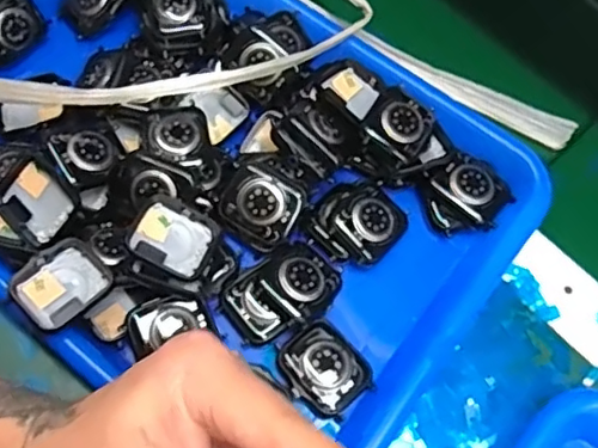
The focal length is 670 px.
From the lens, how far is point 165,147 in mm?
361

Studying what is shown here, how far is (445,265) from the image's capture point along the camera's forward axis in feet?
1.270

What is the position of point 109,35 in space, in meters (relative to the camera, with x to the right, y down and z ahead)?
(-0.119, -0.119, 0.410)

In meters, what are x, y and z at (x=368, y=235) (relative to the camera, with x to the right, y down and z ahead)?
(0.037, 0.006, 0.366)

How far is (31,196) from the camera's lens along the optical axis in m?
0.342

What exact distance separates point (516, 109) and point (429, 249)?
0.115 metres

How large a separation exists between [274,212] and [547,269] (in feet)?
0.525

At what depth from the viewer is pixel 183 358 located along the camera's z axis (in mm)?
229

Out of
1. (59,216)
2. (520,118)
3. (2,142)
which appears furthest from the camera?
(520,118)

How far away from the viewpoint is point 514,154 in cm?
38.9

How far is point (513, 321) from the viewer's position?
0.377m

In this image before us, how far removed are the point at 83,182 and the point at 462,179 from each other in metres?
0.208

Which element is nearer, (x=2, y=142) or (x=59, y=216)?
(x=59, y=216)

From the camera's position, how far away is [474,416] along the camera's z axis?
0.352 meters

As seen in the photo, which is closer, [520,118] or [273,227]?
[273,227]

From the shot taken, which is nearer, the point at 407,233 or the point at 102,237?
the point at 102,237

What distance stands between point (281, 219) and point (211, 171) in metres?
0.049

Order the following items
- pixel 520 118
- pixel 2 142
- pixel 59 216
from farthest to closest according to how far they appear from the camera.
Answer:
pixel 520 118 → pixel 2 142 → pixel 59 216

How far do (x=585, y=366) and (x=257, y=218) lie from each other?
0.192m

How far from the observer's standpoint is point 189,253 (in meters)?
0.344

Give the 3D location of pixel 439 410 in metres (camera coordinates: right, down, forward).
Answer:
(0.071, 0.094, 0.351)

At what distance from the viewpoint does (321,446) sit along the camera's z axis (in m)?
0.203

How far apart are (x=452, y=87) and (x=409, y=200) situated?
0.089 m
